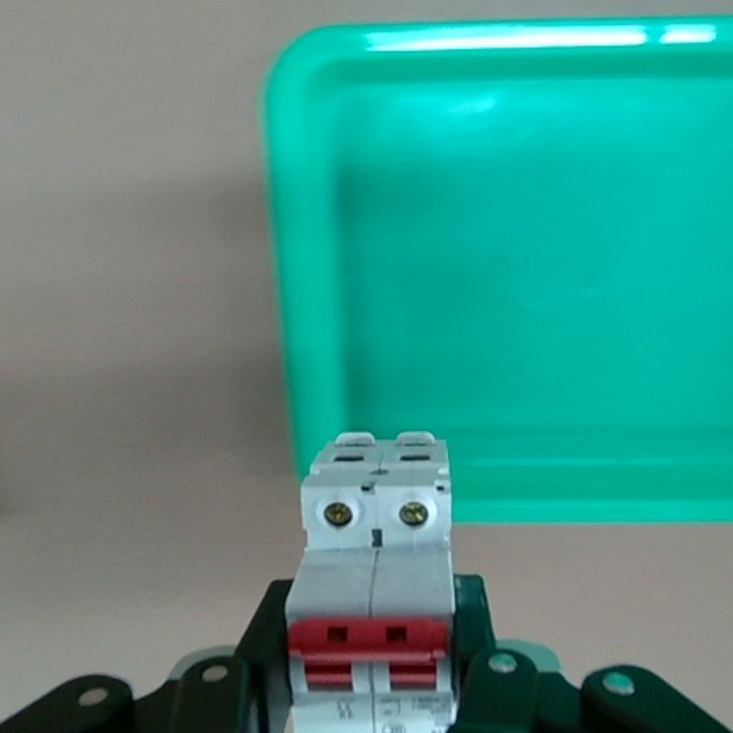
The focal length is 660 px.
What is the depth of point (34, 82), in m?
0.332
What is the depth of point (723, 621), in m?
0.442
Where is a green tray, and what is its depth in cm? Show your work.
Pixel: (620, 255)
Endpoints: (610, 21), (621, 519)
Apparent size = sqrt((621 - 610)**2 + (519 - 21)**2) = 498 px
True size ~ 26.2 cm
Depth = focal length * true size / apparent size = 660 * 26.2 / 498 = 34.7 cm
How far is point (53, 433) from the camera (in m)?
0.406
